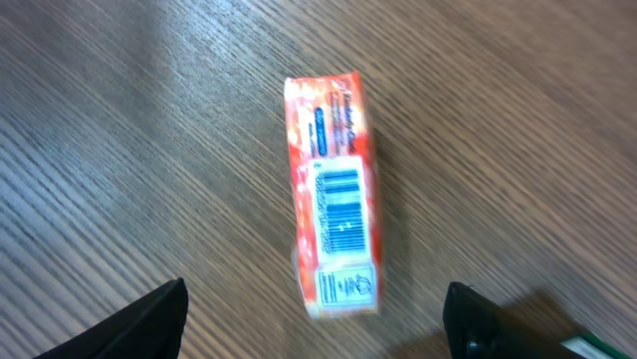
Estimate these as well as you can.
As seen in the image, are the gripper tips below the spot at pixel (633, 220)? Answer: Yes.
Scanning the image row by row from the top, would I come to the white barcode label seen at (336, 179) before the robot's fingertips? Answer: Yes.
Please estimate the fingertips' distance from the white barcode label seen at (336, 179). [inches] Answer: Something like 1.4 inches.
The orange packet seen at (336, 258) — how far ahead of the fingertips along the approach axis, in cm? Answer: 0.7 centimeters forward.
